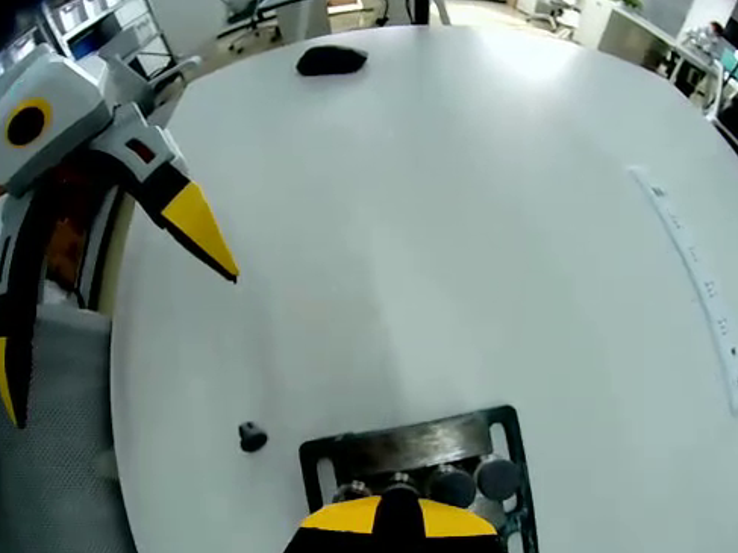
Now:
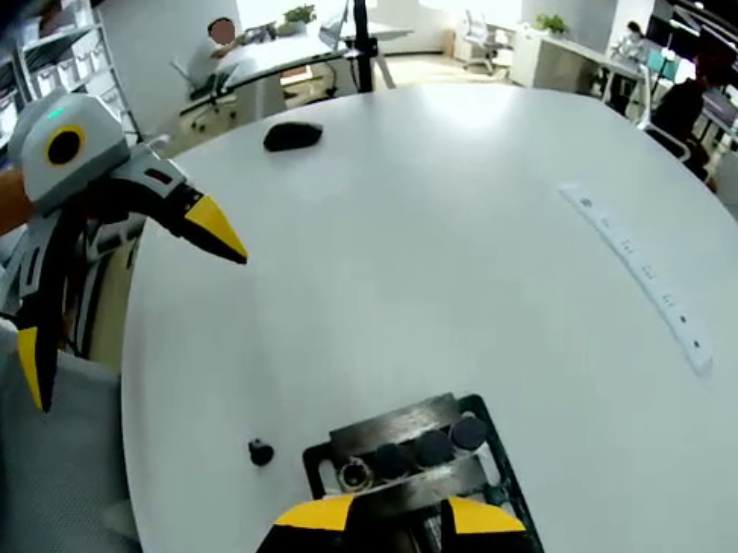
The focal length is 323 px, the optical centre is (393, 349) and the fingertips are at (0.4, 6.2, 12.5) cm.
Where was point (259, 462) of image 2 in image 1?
[249, 449]
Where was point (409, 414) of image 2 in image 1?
[432, 434]
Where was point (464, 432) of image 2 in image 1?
[493, 481]
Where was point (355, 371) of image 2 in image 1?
[372, 364]
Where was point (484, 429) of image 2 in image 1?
[515, 474]
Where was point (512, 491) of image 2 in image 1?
[527, 522]
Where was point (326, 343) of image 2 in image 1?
[342, 319]
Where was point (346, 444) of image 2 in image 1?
[354, 457]
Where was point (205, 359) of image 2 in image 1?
[199, 323]
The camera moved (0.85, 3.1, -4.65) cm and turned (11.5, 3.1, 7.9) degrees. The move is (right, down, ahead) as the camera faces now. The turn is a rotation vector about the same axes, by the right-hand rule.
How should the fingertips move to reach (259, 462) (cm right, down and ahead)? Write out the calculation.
Match in image 1: (249, 449)
Lens distortion: significant, but it mostly cancels in the depth
With the camera's turn undone = (249, 449) rotated by (-11.5, -3.1, -7.9) degrees = (234, 553)
Disparity in y = 553 - 462 = 91 px
Pixels from centre = 553 - 349 = 204 px
Depth = (focal length * move down - pixels from centre * move ahead) / disparity = (323 * 3.1 - 204 * (-4.65)) / 91 = (1001.3 - (-948.6)) / 91 = 1949.9 / 91 = 21.4 cm
Right of the camera ~ -9.9 cm
Down from the camera ~ 8.4 cm
Offset = (right, down, depth) - fingertips = (-9.9, 8.4, 21.4) - (0.4, 6.2, 12.5) = (-10.3, 2.2, 8.9) cm
Between the fingers? no
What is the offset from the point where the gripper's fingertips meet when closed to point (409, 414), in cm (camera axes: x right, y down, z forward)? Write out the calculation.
Match in image 1: (432, 434)
Lens distortion: small
With the camera's turn undone = (432, 434) rotated by (-11.5, -3.1, -7.9) degrees = (433, 502)
Disparity in y = 502 - 414 = 88 px
Pixels from centre = 502 - 349 = 153 px
Depth = (focal length * move down - pixels from centre * move ahead) / disparity = (323 * 3.1 - 153 * (-4.65)) / 88 = (1001.3 - (-711.45)) / 88 = 1712.75 / 88 = 19.5 cm
Right of the camera = (x - centre x) * depth / focal length = (409 - 393) * 19.5 / 323 = 1.0 cm
Down from the camera = (y - centre y) * depth / focal length = (414 - 349) * 19.5 / 323 = 3.9 cm
Offset = (right, down, depth) - fingertips = (1.0, 3.9, 19.5) - (0.4, 6.2, 12.5) = (0.6, -2.3, 7.0) cm
Between the fingers? no
